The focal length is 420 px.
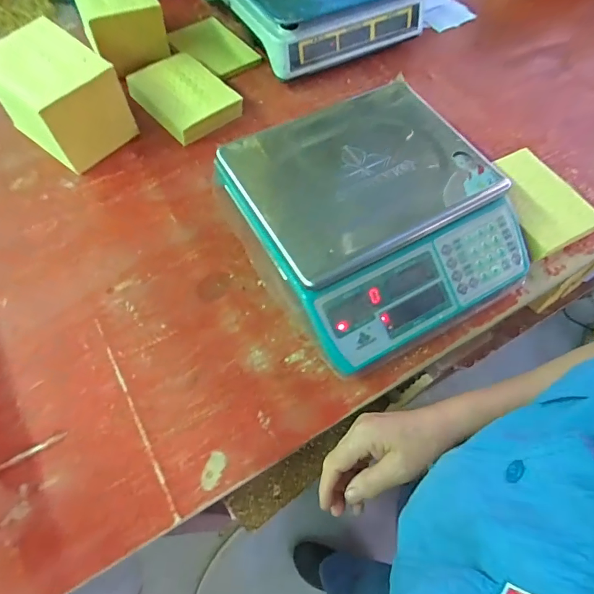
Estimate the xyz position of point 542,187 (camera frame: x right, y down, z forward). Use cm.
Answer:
(36.1, -16.2, 61.6)

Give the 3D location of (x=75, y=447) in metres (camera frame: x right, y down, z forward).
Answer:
(-0.237, 0.160, 0.448)

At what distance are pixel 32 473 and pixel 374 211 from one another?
0.467m

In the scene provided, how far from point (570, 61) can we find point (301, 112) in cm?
55.7

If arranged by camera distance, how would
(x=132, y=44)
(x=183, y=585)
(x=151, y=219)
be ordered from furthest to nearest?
(x=183, y=585) > (x=132, y=44) > (x=151, y=219)

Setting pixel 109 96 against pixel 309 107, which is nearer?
pixel 109 96

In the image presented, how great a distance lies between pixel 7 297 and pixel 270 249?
0.341 m

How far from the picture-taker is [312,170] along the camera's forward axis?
0.512 m

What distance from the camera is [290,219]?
18.71 inches

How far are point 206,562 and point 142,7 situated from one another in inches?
48.33

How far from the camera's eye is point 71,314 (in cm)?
52.0

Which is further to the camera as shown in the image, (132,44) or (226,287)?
(132,44)

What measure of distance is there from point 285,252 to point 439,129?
0.299 metres

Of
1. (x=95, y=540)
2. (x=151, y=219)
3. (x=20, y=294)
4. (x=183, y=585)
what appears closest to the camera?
(x=95, y=540)

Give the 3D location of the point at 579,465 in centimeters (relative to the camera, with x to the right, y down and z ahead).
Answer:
(14.6, 8.7, 21.7)

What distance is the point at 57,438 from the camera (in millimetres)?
449

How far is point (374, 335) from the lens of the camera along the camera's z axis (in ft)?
1.550

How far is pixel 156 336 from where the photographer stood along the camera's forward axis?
512 millimetres

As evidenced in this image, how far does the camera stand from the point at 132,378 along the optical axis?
1.590 feet

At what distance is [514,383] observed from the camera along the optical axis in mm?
414

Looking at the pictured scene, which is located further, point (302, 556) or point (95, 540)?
point (302, 556)

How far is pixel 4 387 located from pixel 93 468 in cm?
14.5

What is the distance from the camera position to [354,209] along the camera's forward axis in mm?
497
